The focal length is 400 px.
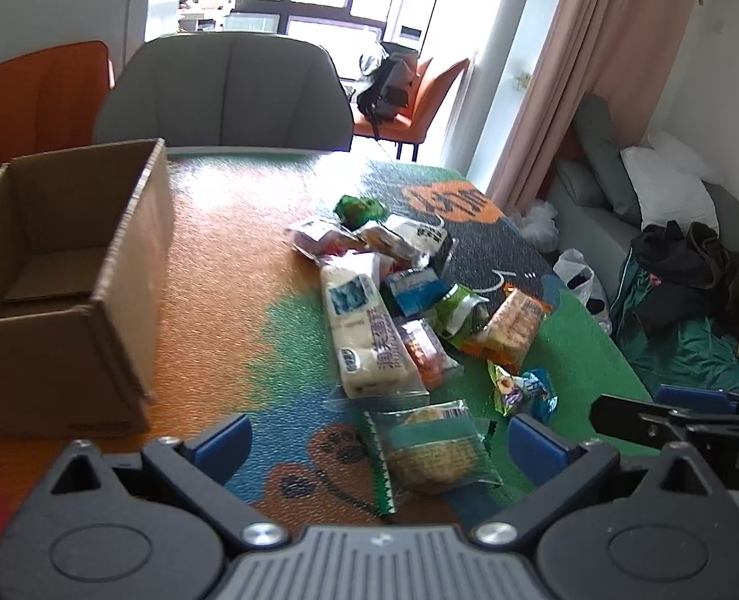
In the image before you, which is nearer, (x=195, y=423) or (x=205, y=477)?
(x=205, y=477)

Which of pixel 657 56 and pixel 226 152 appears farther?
pixel 657 56

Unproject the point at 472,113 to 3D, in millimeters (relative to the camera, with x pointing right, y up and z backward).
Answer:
(490, 908, -1744)

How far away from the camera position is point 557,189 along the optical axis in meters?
1.830

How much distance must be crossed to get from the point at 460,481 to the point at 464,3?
230.0 cm

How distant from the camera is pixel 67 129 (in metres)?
0.622

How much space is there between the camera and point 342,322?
26.5cm

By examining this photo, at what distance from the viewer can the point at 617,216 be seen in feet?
5.489

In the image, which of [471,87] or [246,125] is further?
[471,87]

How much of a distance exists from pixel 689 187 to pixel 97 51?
2.235 meters

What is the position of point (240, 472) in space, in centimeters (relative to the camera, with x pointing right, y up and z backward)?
(-7.0, -9.1, -19.3)

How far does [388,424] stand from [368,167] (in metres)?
0.414

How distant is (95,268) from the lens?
0.270 metres

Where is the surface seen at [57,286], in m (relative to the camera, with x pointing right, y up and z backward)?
(-0.248, 0.015, -0.247)

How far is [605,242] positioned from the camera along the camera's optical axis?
154.6 centimetres

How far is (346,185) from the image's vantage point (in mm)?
483

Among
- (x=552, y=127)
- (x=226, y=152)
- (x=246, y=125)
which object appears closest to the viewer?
(x=226, y=152)

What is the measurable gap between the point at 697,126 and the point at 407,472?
252.2 cm

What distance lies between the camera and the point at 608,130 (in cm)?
170.3

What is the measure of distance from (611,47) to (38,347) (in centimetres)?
238.3

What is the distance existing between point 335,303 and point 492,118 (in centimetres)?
185.4

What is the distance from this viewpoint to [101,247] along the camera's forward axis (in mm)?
290

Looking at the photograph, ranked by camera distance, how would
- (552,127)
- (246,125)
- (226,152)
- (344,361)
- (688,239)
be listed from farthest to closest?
(552,127) → (688,239) → (246,125) → (226,152) → (344,361)
